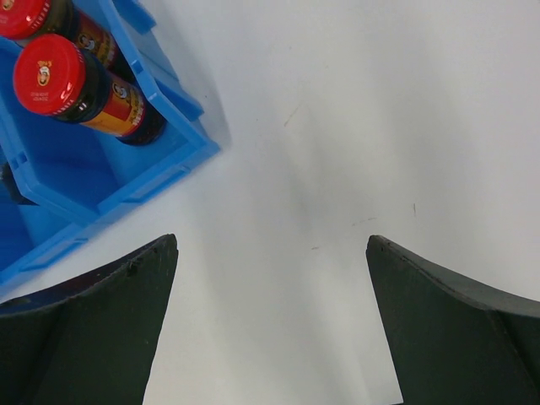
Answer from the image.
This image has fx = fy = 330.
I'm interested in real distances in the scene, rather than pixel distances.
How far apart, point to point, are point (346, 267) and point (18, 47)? 43.2cm
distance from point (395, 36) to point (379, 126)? 9.3cm
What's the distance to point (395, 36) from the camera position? 33.0cm
